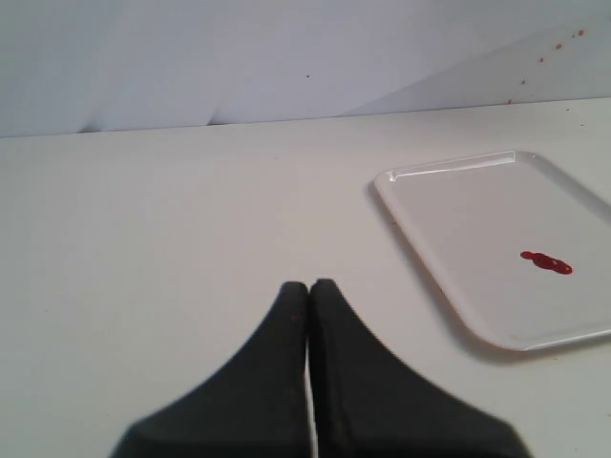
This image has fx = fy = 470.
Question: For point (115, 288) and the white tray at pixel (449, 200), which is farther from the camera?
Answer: the white tray at pixel (449, 200)

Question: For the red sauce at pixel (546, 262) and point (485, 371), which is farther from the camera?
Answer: the red sauce at pixel (546, 262)

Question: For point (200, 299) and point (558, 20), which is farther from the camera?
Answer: point (558, 20)

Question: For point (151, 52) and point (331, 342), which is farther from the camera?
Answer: point (151, 52)

